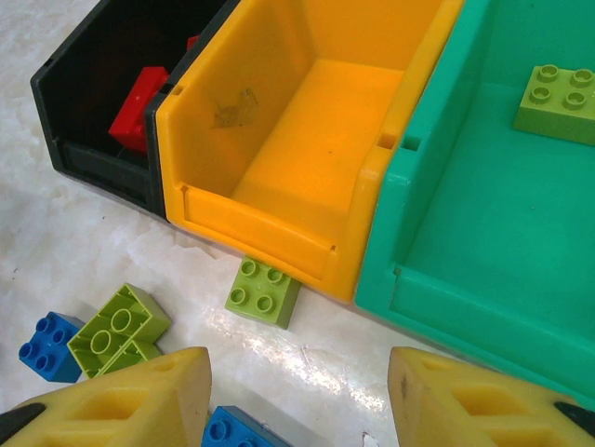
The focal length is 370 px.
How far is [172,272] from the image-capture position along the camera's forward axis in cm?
24.0

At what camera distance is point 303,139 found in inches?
9.93

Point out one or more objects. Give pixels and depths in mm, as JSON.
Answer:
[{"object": "black bin", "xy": [94, 154], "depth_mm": 241}, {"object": "orange bin", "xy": [307, 112], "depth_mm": 263}, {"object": "green bin", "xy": [483, 242], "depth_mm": 191}]

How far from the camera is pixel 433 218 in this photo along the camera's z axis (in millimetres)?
203

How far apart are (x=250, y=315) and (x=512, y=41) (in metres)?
0.212

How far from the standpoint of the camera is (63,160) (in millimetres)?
260

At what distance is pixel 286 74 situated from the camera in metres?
0.263

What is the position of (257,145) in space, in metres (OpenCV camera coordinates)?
(-0.028, -0.057, 0.254)

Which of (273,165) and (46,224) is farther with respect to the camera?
(46,224)

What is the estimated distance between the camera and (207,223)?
204 millimetres

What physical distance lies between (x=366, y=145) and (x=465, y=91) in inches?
2.70

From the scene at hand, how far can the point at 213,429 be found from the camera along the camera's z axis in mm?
172

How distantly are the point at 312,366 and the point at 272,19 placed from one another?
21.1 centimetres

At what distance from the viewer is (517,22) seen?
0.200 m

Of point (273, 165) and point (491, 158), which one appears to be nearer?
point (491, 158)

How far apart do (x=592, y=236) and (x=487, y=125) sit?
83mm

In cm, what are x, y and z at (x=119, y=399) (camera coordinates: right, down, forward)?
(-3.5, 3.4, 7.1)

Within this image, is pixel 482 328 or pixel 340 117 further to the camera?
pixel 340 117
